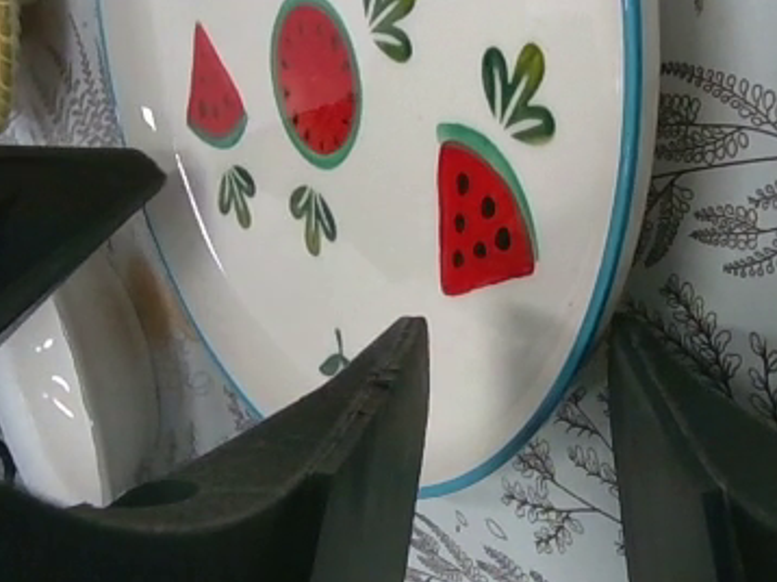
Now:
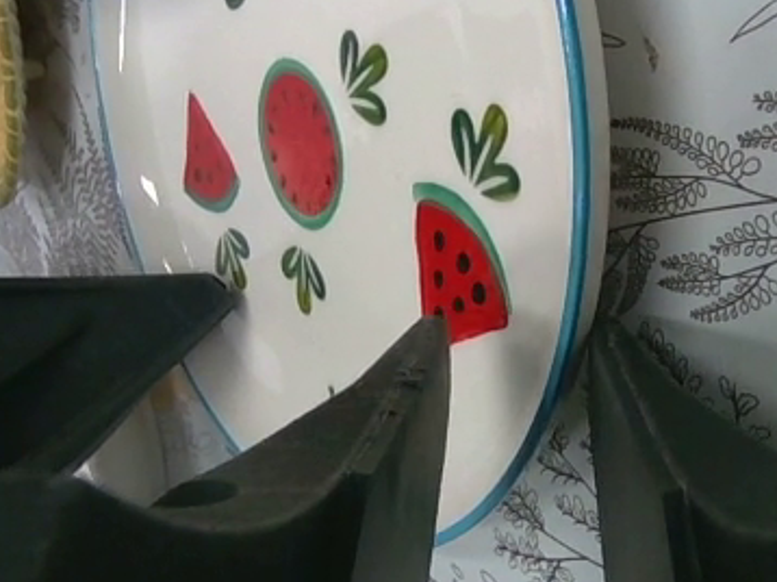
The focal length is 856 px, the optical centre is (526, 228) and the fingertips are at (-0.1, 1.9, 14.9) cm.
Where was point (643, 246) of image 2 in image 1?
[676, 196]
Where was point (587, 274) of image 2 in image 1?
[627, 228]
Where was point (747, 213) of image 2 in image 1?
out of view
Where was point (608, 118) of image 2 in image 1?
[659, 63]
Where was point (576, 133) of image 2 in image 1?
[628, 79]
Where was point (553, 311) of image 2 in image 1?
[586, 262]
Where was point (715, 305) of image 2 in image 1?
[750, 259]
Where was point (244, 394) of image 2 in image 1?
[244, 336]
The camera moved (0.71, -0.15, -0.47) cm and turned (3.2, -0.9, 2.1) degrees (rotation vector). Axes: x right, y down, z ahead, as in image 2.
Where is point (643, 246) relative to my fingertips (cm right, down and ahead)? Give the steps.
Same point in image 1: (676, 196)
Lens distortion: small
With the camera's turn undone = (676, 196) rotated by (-3.2, 0.9, -2.1) degrees = (689, 238)
Disparity in x = 689 - 643 = 46 px
Pixels from centre = 689 - 526 = 163 px
Depth = (focal length · move right - pixels from centre · move ahead) / disparity = (856 · 0.71 - 163 · (-0.47)) / 46 = (607.76 - (-76.61)) / 46 = 684.37 / 46 = 14.9 cm
Right of the camera = (x - centre x) · depth / focal length = (643 - 526) · 14.9 / 856 = 2.0 cm
Down from the camera = (y - centre y) · depth / focal length = (246 - 228) · 14.9 / 856 = 0.3 cm
From the fingertips = (right, down, depth) - fingertips = (2.0, 0.3, 14.9) - (-0.1, 1.9, 14.9) = (2.1, -1.6, 0.0) cm
Would closing now pinch that exact spot? maybe
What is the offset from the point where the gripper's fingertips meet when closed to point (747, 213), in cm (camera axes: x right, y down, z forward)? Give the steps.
Same point in image 1: out of view, so can't triangulate
Depth by eye ≈ 13.1 cm
Right of the camera = (x - centre x) · depth / focal length = (747 - 526) · 13.1 / 856 = 3.4 cm
Down from the camera = (y - centre y) · depth / focal length = (213 - 228) · 13.1 / 856 = -0.2 cm
From the fingertips = (right, down, depth) - fingertips = (3.4, -0.2, 13.1) - (-0.1, 1.9, 14.9) = (3.5, -2.1, -1.8) cm
Would closing now pinch that exact spot? no
